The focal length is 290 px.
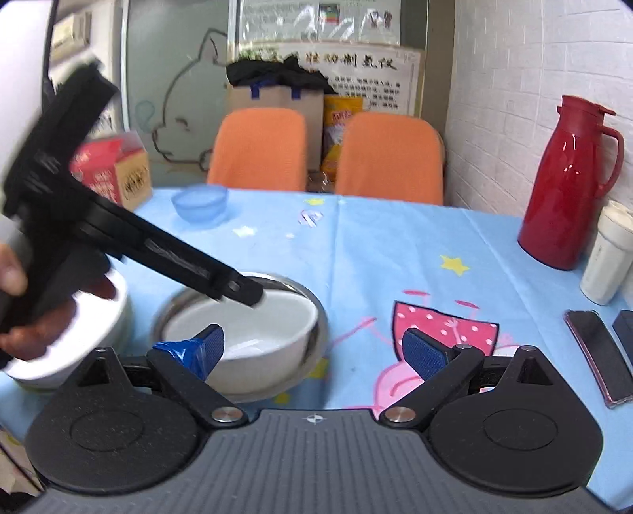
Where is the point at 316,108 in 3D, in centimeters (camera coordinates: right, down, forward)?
(0.3, -62.7, 114.0)

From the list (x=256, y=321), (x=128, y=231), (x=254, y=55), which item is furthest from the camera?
(x=254, y=55)

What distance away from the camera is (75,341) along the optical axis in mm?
221

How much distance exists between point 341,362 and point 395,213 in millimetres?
346

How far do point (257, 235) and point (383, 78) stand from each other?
46.31 inches

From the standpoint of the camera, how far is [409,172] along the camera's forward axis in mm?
946

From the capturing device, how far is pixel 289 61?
3.717 feet

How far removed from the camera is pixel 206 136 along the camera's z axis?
1.460 m

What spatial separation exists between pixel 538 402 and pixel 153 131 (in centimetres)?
190.6

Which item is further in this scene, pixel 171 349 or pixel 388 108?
pixel 388 108

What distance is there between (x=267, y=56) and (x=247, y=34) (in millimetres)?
166

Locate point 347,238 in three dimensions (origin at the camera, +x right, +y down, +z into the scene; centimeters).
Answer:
(4.6, -2.6, 43.0)

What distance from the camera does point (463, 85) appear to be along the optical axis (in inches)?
38.44

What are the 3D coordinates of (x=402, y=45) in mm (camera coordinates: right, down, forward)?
(403, -981, 1072)

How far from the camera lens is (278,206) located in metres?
0.521

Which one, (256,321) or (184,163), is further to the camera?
(184,163)

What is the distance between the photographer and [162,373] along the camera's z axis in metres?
0.069

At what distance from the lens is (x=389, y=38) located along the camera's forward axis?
1.064 meters

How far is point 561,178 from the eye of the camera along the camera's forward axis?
13.54 inches

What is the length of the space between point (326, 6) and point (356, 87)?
45.3cm

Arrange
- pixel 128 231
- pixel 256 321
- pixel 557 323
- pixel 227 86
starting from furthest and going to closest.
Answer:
pixel 227 86
pixel 557 323
pixel 256 321
pixel 128 231

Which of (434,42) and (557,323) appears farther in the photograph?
(434,42)

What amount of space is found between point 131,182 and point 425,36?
4.441 ft
